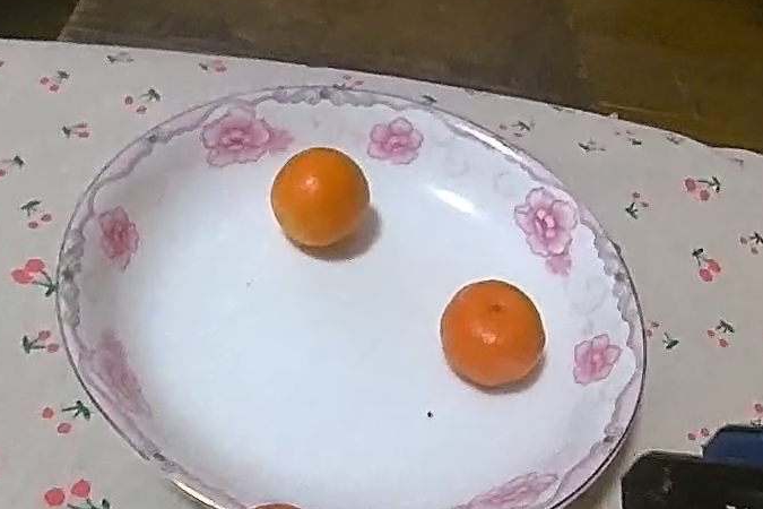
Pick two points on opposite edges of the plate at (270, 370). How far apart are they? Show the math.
True size: about 18.5 cm
Edges: (60, 257), (643, 366)
Apparent size = sqrt((643 - 60)^2 + (366 - 257)^2) = 593 px
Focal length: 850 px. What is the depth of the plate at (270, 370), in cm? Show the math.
Depth = focal length * true size / apparent size = 850 * 18.5 / 593 = 26.5 cm
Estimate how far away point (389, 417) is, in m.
0.26
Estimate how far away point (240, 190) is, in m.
0.31
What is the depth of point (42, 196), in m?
0.31
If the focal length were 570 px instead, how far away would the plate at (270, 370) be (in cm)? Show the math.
Depth = focal length * true size / apparent size = 570 * 18.5 / 593 = 17.8 cm
